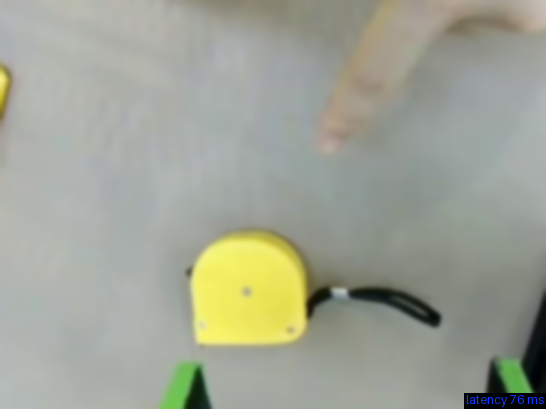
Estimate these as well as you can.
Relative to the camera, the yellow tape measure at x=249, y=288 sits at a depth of 251 millimetres.
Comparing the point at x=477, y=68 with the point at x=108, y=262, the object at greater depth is the point at x=108, y=262.
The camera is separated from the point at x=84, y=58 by 267 millimetres.
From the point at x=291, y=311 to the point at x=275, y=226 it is 45 millimetres.
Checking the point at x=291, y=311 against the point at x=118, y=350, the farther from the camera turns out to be the point at x=118, y=350.
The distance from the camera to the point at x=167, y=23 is 256 millimetres.
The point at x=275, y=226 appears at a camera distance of 265 millimetres.
